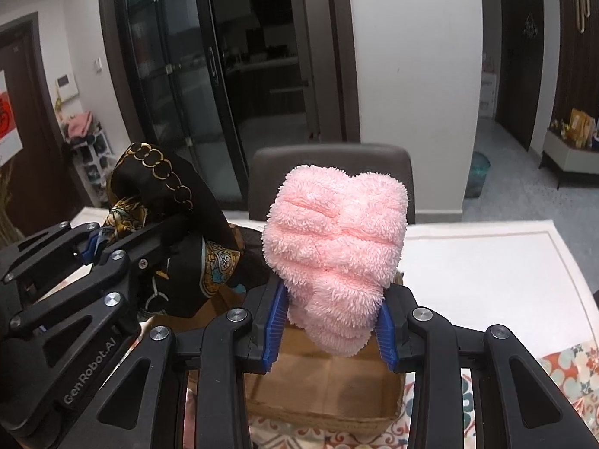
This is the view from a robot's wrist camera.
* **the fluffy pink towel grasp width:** 5.2 centimeters.
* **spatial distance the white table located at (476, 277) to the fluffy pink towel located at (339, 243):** 38.8 centimeters.
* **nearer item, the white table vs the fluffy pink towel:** The fluffy pink towel.
